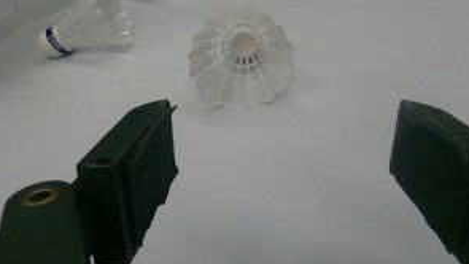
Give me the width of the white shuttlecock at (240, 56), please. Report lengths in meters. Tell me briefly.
The span of the white shuttlecock at (240, 56) from edge to edge is 0.063m.
